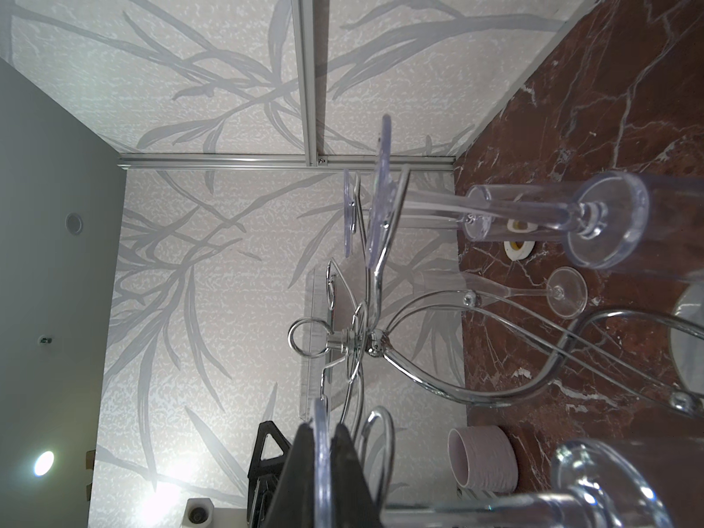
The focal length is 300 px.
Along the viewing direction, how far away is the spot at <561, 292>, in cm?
Roughly 46.4 cm from the viewpoint.

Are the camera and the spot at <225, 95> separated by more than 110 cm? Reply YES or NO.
NO.

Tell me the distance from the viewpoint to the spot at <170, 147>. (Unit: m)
0.771 m, roughly.

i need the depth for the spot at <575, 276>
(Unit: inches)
Depth: 17.5 in.

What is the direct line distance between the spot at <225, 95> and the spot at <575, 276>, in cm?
Roughly 69.1 cm.

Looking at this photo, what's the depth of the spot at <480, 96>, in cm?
65.1 cm.

